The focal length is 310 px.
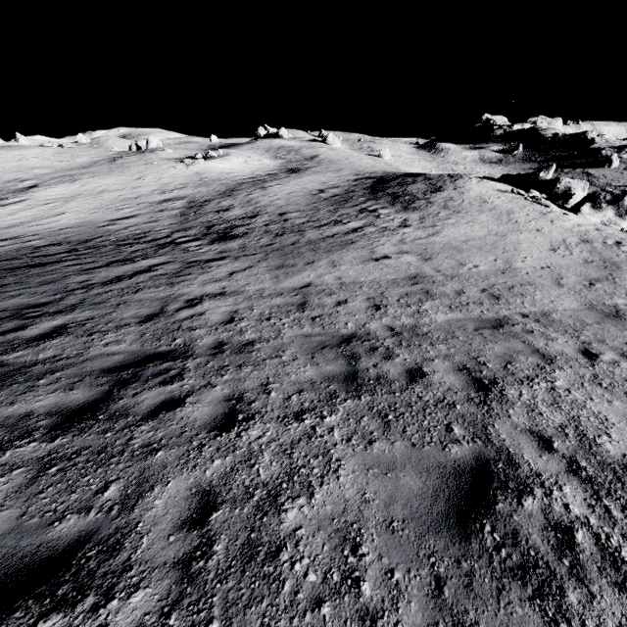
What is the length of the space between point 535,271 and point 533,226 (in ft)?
24.2

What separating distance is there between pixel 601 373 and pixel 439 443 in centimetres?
427

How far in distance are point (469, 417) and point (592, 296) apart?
9476mm

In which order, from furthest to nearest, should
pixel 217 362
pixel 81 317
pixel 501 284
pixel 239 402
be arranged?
pixel 501 284 > pixel 81 317 > pixel 217 362 > pixel 239 402

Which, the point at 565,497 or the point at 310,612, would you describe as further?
the point at 565,497

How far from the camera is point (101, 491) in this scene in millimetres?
3209

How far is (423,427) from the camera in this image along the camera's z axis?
14.0 feet

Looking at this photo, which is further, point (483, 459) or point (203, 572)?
point (483, 459)

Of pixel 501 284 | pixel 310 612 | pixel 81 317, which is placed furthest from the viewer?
pixel 501 284

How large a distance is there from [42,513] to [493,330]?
28.1ft

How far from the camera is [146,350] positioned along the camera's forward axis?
668 centimetres

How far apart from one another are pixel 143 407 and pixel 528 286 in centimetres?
1206

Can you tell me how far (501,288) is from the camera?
35.2 ft

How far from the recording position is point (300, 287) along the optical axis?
421 inches

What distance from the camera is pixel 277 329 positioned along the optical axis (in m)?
7.73

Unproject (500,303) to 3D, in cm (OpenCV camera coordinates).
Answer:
(572, -32, 961)

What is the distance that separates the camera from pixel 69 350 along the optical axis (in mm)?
6637

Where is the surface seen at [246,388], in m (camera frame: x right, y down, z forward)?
(-1.10, 1.23, 5.15)

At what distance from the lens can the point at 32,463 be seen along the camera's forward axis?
3.57 m

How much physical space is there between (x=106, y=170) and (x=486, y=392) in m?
43.8

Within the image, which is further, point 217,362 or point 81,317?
point 81,317

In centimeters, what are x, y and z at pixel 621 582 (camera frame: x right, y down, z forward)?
(248, 216, 252)

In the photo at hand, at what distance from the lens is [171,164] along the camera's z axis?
3800 cm
